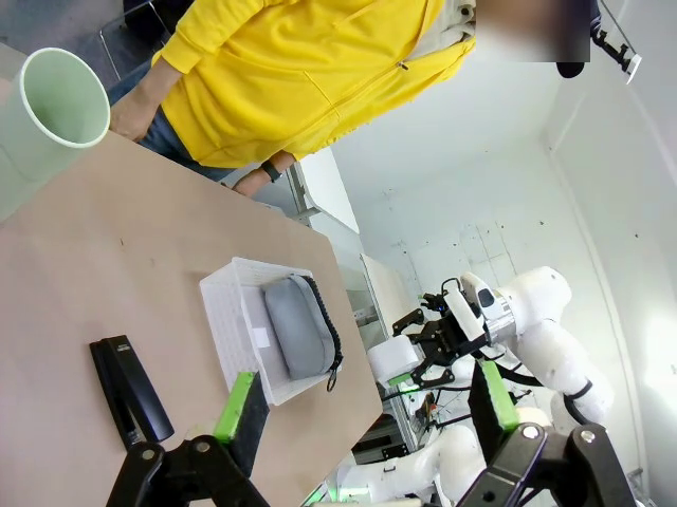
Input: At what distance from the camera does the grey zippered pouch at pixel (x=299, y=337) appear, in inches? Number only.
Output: 26.5
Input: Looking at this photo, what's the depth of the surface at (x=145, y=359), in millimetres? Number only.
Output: 395
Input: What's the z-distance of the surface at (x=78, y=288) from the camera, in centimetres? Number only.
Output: 34.0
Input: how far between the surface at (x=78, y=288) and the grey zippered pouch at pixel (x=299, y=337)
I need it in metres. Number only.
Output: 0.407
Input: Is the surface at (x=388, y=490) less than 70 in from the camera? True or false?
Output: true
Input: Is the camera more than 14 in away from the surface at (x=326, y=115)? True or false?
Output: true
